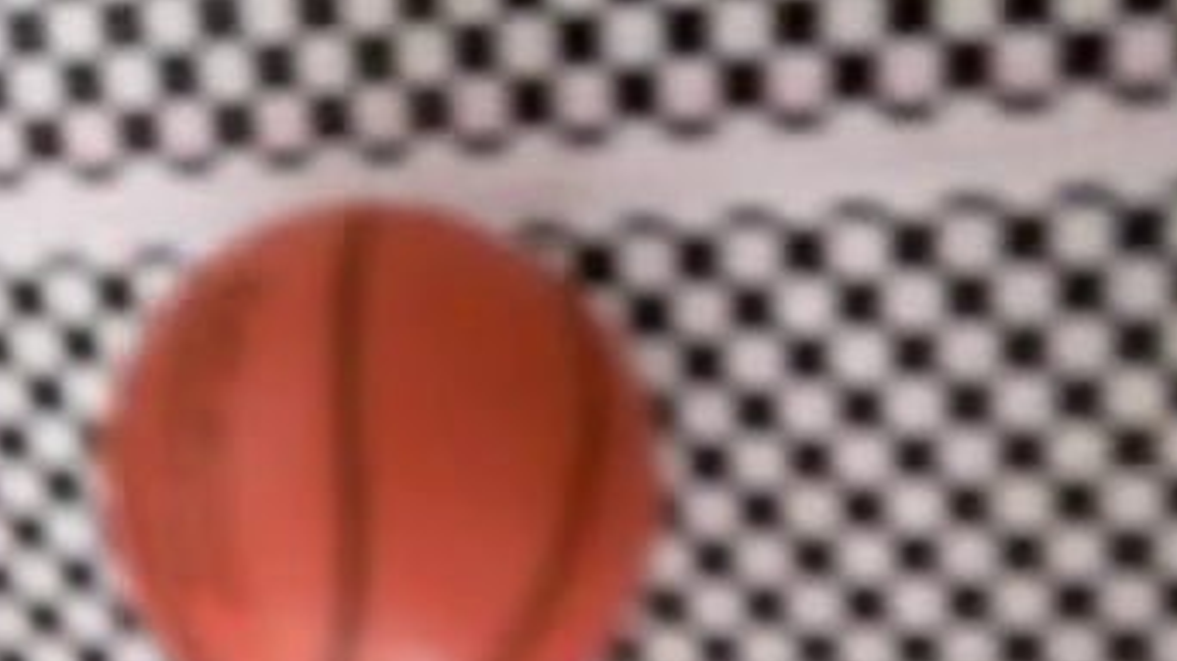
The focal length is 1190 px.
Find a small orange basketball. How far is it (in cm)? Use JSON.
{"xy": [373, 473], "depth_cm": 10.7}
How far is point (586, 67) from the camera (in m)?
0.15
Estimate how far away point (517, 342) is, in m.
0.12
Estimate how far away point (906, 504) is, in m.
0.16
